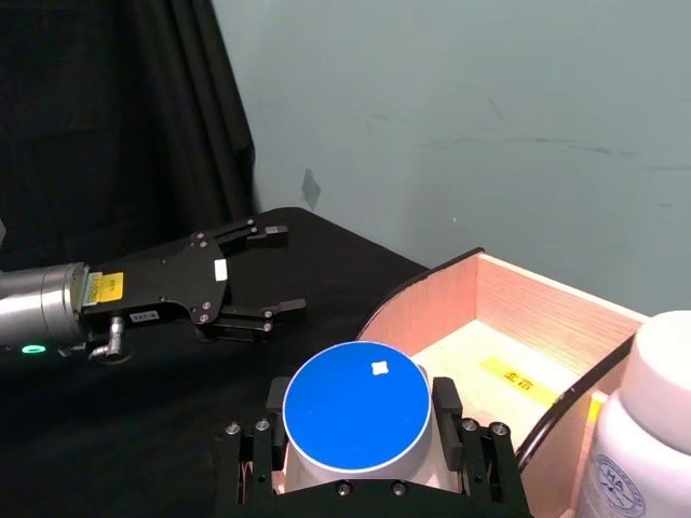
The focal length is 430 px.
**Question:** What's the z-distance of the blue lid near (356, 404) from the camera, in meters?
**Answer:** 0.13 meters

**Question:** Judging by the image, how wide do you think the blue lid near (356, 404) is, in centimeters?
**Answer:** 5 centimeters

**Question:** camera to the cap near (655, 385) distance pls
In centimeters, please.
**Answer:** 12 centimeters

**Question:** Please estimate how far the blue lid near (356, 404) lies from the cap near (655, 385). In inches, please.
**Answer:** 3 inches

